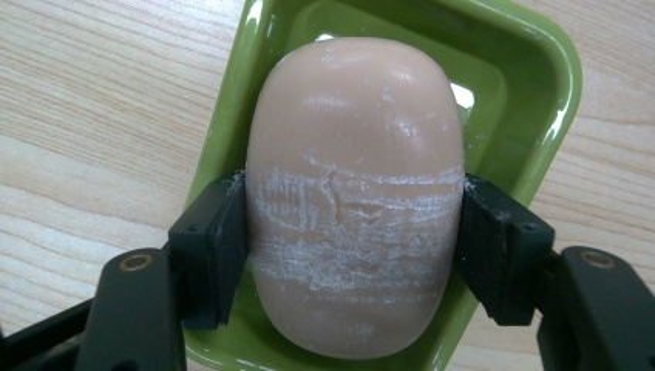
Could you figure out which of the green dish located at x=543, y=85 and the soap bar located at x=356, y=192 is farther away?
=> It's the green dish.
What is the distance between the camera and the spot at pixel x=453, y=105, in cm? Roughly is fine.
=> About 8 cm.
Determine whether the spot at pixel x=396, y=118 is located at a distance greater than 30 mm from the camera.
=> yes
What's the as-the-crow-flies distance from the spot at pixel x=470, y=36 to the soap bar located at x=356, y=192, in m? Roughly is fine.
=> Somewhere around 0.06 m.
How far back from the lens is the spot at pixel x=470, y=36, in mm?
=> Roughly 98 mm.
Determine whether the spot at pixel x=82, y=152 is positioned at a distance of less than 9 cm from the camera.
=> no
